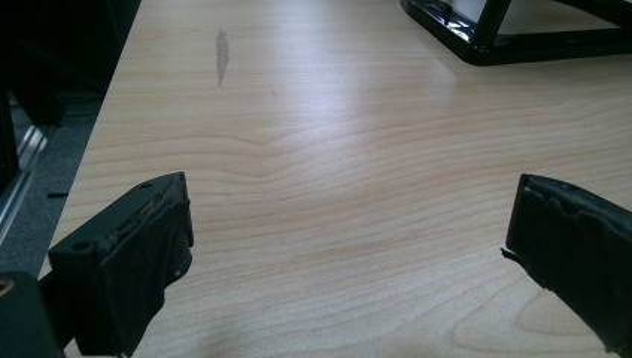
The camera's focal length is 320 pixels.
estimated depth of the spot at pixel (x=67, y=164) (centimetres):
92.9
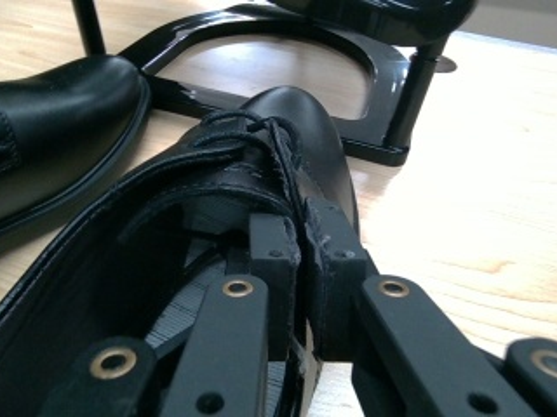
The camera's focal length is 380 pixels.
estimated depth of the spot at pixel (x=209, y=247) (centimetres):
17.8
